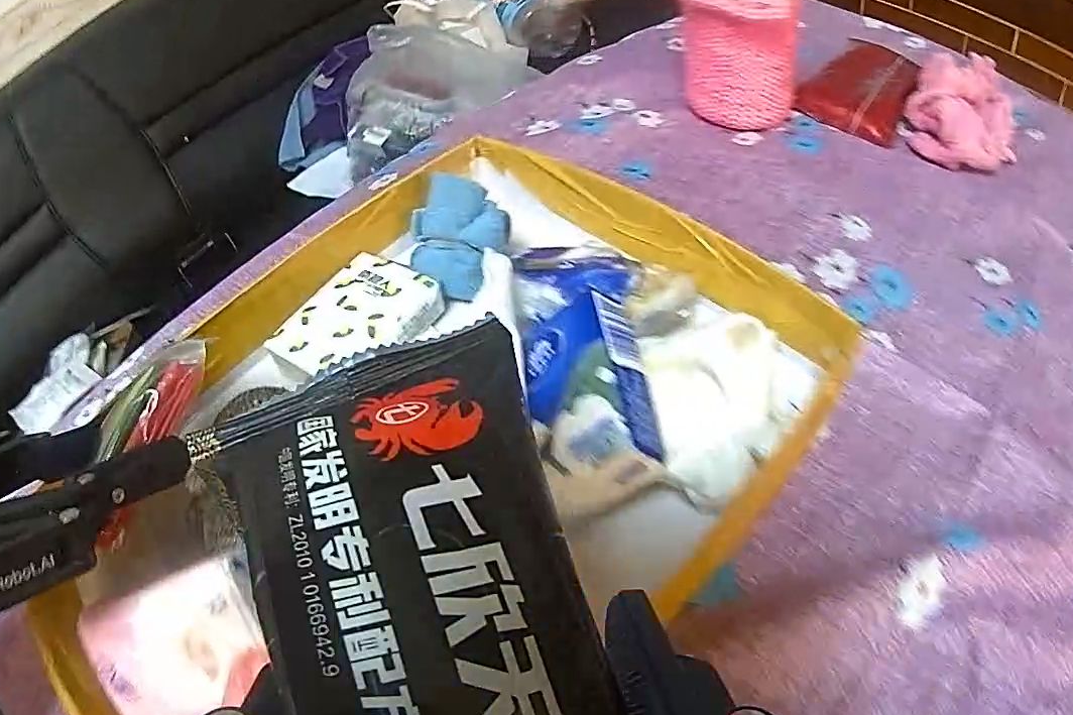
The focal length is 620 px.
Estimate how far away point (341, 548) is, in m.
0.10
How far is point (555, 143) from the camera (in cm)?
35.5
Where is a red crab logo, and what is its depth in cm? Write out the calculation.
Location: (418, 423)
Endpoints: (355, 435), (480, 406)
Apparent span = sqrt((480 - 355)^2 + (435 - 406)^2) = 128 px
Real span: about 2.3 cm
Distance = focal length * real span / apparent span = 620 * 2.3 / 128 = 11.1 cm
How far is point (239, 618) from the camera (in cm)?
18.7
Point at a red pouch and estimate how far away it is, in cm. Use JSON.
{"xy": [860, 87], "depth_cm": 33.2}
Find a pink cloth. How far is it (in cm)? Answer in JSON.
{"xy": [961, 112], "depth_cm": 28.9}
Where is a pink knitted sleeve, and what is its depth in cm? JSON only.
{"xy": [739, 26], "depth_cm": 28.1}
